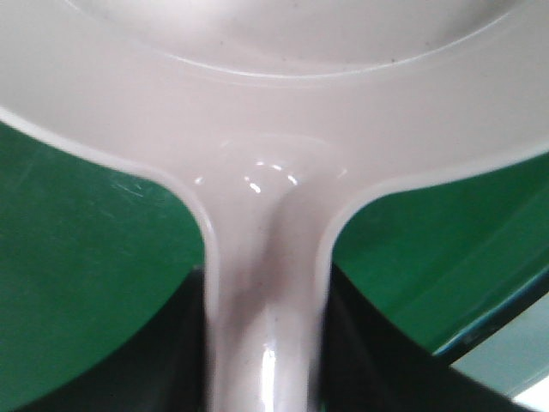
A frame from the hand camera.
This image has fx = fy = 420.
The distance from the camera to the dustpan at (274, 112) is 14.3 cm.
When the spot at pixel (140, 66) and the spot at pixel (240, 393) are compared by distance to the camera, the closer is the spot at pixel (240, 393).
The offset in depth of the spot at pixel (214, 145) relative to the spot at pixel (256, 312) is 3.8 cm.
The z-distance from the camera to the spot at pixel (339, 54) is 15.1 cm.
